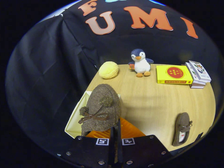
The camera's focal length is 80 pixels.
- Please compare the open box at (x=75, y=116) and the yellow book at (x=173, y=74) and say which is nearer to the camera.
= open box
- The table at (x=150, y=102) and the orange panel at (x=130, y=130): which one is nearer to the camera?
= orange panel
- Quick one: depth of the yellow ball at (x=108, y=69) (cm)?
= 57.7
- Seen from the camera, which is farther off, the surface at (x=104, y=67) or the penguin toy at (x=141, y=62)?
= surface at (x=104, y=67)
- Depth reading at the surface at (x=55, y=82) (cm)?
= 62.2
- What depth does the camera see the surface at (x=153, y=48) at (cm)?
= 54.0
